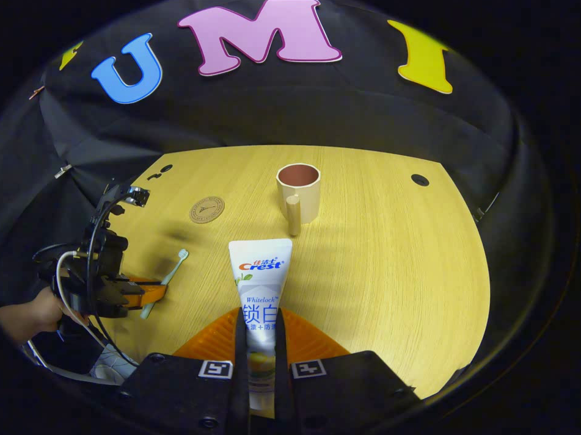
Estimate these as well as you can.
How far apart, point to point, are pixel (x=333, y=183) and the desk @ (x=385, y=272)?
A) 259 millimetres
B) 514 millimetres
=> A
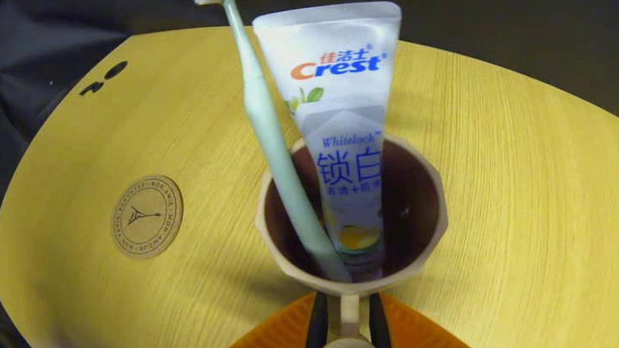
How far apart, point to point, are pixel (x=176, y=202) and pixel (x=424, y=95)?
A) 271 millimetres
B) 386 millimetres
=> A
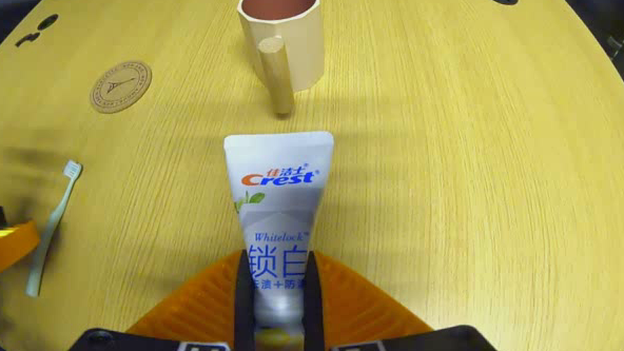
How far apart, point to point, are pixel (x=384, y=237) and the cup @ (x=281, y=33)?
A) 214 millimetres
B) 462 millimetres
C) 999 millimetres
=> A
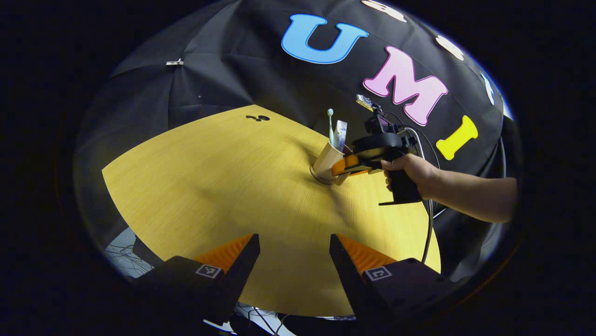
How far apart, point to point, are the table @ (x=209, y=177) and the coaster @ (x=321, y=176)?
A) 164 millimetres
B) 277 millimetres
C) 469 millimetres
=> B
